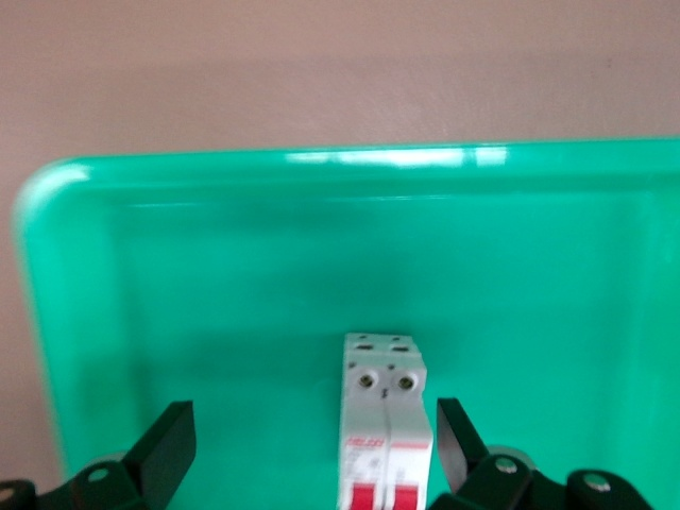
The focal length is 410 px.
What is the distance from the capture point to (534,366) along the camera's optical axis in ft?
0.751

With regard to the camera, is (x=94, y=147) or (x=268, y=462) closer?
(x=94, y=147)

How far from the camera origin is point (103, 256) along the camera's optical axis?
0.698 ft

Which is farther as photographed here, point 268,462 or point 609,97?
point 268,462

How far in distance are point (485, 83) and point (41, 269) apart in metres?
0.228

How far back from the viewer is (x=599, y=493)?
3.59 inches

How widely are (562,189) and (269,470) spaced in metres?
0.226

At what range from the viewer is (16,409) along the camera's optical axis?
9.33 inches

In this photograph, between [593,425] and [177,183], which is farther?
[593,425]

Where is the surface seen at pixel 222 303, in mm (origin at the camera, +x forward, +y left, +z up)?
(222, 65, -25)

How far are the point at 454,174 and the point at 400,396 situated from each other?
0.103 meters

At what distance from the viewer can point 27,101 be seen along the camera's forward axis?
0.658ft

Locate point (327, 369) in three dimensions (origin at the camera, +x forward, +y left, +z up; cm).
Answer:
(23.0, 0.8, -6.3)

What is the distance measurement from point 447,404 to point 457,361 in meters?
0.093

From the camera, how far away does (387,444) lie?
0.167 meters

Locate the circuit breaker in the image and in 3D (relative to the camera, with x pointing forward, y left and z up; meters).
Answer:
(383, 420), at (0.174, -0.017, -0.069)

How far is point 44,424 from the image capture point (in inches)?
9.41

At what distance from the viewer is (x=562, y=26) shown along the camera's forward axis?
192 millimetres
